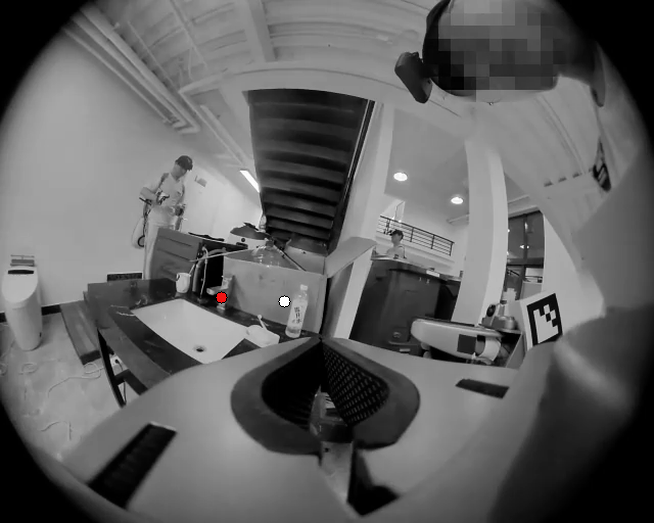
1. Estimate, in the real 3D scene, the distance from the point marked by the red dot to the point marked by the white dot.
1.0 ft
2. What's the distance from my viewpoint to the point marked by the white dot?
2.3 ft
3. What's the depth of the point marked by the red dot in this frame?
2.1 ft
